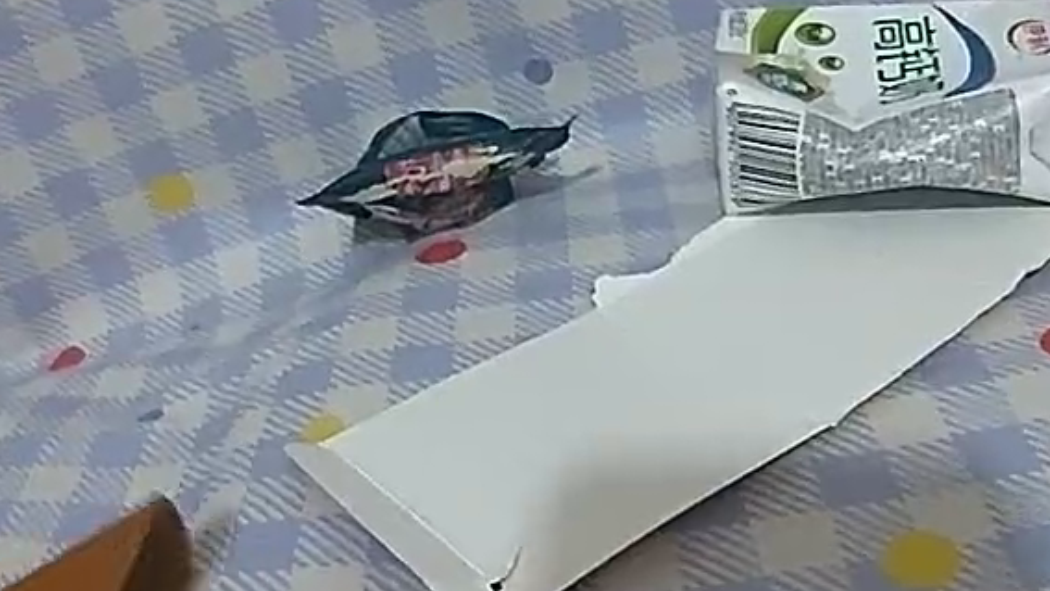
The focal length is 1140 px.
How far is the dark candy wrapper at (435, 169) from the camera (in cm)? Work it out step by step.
True size ≈ 3.6 cm
Edges: (435, 112), (435, 232)
Apparent size = 232 − 112 = 120 px
Depth = focal length × true size / apparent size = 1140 × 3.6 / 120 = 34.2 cm
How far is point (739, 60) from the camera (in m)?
0.309
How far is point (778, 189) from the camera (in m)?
0.299
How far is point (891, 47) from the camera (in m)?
0.313
